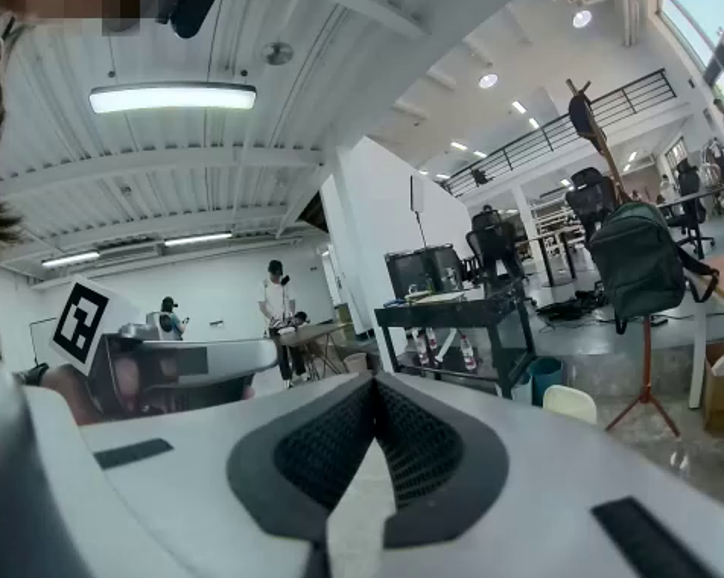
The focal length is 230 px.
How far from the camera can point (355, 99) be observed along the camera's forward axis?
5.994 feet

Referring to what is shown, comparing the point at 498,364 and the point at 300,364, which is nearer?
the point at 498,364

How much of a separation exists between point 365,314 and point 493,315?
2281 millimetres

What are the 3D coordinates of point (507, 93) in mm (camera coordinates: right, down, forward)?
(3731, -4967, 4002)

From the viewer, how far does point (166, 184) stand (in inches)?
90.74

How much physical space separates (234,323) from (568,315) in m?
5.57

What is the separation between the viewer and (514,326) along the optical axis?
186.4 centimetres

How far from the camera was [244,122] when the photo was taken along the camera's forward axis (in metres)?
1.83

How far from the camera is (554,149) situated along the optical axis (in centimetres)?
409.8

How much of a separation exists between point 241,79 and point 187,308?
455.3 cm

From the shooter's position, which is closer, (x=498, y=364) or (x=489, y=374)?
(x=498, y=364)

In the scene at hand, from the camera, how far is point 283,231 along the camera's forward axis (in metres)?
5.16

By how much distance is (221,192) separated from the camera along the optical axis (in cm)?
299.5

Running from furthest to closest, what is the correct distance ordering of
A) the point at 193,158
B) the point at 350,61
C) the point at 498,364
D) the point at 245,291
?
the point at 245,291 → the point at 193,158 → the point at 350,61 → the point at 498,364

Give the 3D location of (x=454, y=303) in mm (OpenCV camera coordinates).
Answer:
(504, 85, 1206)

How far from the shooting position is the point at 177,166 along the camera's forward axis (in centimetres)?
185.8

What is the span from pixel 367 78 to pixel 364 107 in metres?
0.28

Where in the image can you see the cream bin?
(569,403)
